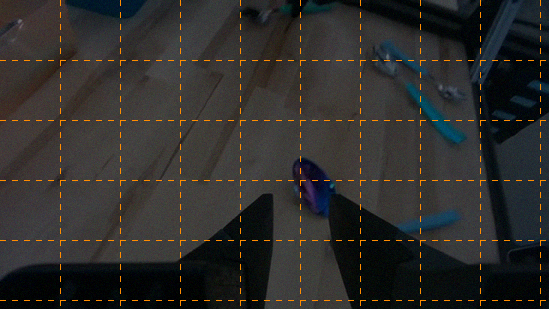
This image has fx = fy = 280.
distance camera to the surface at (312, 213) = 11in
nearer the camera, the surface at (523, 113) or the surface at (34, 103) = The surface at (34, 103)
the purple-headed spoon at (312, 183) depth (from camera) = 11in
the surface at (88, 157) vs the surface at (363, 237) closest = The surface at (363, 237)
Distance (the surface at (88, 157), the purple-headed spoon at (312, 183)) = 9in
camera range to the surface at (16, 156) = 10in
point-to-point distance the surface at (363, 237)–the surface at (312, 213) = 8in
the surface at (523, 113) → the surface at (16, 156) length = 32in
